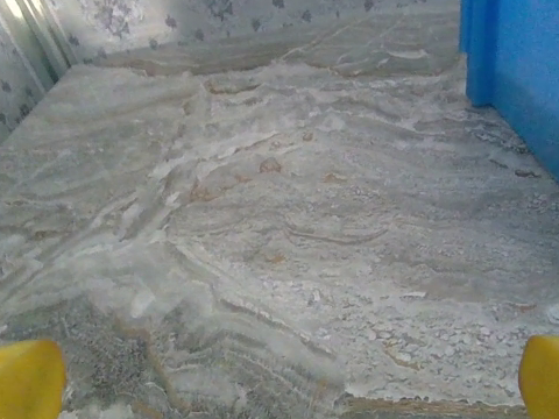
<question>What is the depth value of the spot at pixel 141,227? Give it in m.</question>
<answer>0.259 m.</answer>
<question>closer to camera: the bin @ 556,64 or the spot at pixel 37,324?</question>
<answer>The bin @ 556,64.</answer>
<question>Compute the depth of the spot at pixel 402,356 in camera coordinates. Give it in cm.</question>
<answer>17.2 cm.</answer>
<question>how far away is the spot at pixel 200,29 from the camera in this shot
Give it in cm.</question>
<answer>47.4 cm.</answer>
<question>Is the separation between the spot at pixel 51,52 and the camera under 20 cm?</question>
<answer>No.</answer>
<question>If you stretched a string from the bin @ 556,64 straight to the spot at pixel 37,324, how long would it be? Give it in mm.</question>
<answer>264 mm.</answer>
